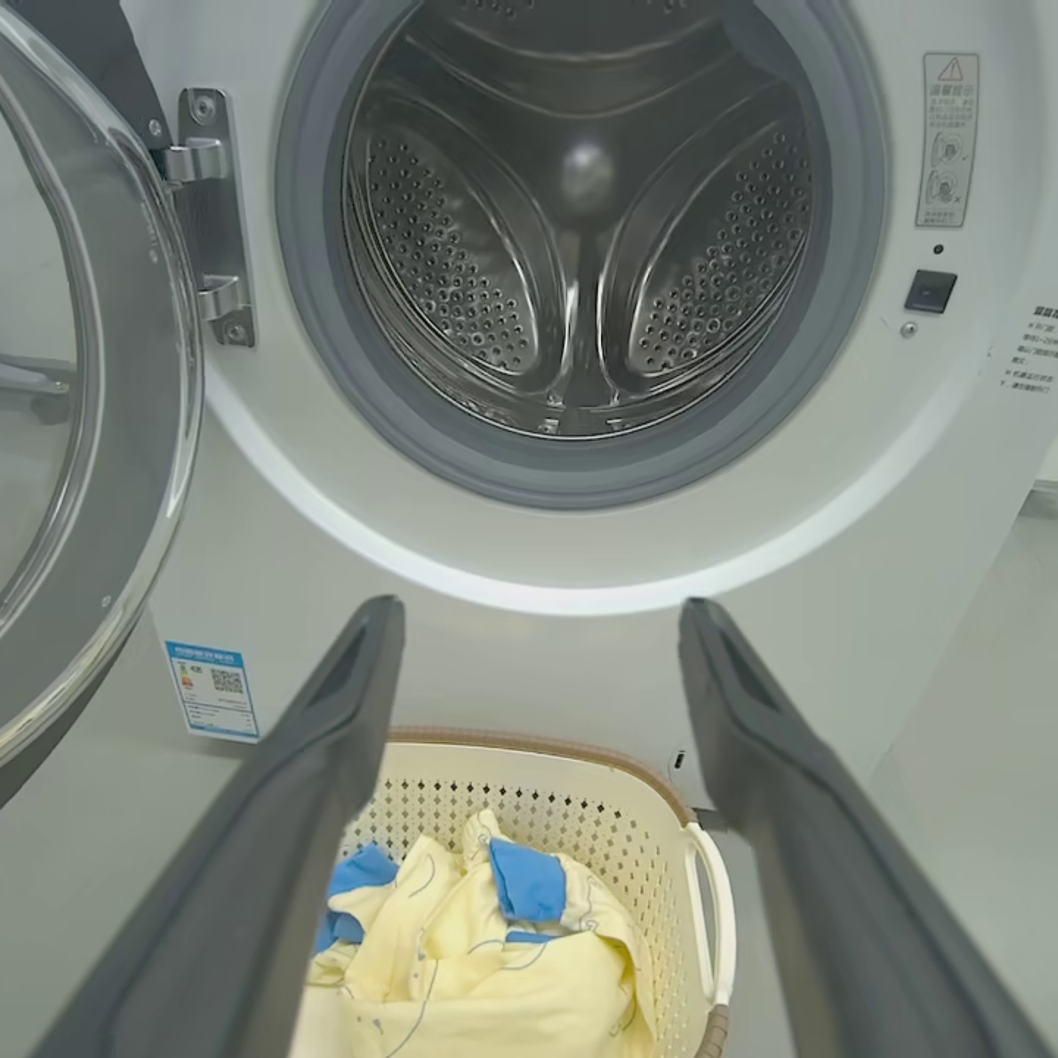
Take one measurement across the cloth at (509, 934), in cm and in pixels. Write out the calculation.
Physical span ≈ 18.1 cm
Edges: (363, 934), (641, 934)
Span in the image = 641 - 363 = 278 px
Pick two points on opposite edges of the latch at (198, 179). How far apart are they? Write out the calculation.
Physical span ≈ 13.4 cm
Edges: (188, 90), (217, 339)
Span in the image = √((217 - 188)² + (339 - 90)²) = 251 px
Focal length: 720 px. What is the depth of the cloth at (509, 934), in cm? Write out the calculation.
Distance = focal length · physical span / span in the image = 720 · 18.1 / 278 = 46.9 cm
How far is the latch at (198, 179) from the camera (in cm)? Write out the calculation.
Distance = focal length · physical span / span in the image = 720 · 13.4 / 251 = 38.4 cm
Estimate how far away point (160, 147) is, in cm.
35.2
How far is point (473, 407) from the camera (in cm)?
47.5
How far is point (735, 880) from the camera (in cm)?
58.1
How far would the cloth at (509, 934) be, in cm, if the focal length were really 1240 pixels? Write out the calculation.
Distance = focal length · physical span / span in the image = 1240 · 18.1 / 278 = 80.7 cm
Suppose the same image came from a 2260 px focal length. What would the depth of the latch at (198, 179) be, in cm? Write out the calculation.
Distance = focal length · physical span / span in the image = 2260 · 13.4 / 251 = 120.7 cm
